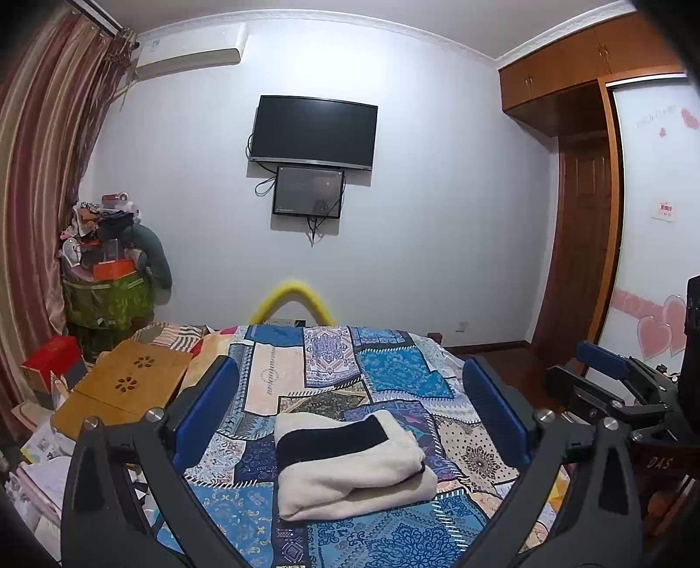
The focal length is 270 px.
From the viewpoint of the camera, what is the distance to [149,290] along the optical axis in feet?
4.626

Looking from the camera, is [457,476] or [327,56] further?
[327,56]

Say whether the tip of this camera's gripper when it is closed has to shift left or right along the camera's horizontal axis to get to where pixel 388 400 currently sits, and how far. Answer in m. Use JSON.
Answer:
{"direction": "right", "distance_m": 0.091}

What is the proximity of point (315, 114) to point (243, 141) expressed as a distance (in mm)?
472

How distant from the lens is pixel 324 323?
5.790 ft

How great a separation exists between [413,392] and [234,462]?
49.4 cm

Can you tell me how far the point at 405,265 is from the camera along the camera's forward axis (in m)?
1.790

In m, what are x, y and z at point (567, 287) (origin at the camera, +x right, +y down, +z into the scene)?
(1.814, 0.044, 1.716)

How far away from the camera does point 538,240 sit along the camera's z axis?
6.470 ft

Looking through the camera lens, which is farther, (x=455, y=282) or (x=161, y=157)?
(x=455, y=282)

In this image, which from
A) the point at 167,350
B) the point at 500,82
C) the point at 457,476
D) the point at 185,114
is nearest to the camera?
the point at 457,476

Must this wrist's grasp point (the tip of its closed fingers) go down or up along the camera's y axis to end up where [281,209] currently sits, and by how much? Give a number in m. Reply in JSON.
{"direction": "up", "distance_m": 0.458}

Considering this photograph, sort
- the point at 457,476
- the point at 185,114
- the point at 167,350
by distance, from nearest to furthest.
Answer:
the point at 457,476 → the point at 167,350 → the point at 185,114

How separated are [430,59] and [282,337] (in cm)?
211.1

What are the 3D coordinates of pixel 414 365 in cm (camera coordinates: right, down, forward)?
(20.8, 27.2, 83.7)

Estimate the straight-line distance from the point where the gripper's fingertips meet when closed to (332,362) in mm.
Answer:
740

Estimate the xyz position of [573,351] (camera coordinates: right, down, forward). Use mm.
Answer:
(1803, 564, 1573)

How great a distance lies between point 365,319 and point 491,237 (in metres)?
1.165

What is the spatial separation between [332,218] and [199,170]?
921 millimetres

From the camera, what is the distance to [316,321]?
1769 millimetres

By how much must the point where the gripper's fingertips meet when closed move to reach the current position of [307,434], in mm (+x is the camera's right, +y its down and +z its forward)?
(-72, 221, 264)

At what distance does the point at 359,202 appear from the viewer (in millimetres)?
1630

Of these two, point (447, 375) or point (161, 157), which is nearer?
point (447, 375)

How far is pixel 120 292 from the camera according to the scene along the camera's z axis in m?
1.084

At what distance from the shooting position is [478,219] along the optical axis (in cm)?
181.2

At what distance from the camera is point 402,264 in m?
1.784

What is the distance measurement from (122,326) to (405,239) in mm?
1834
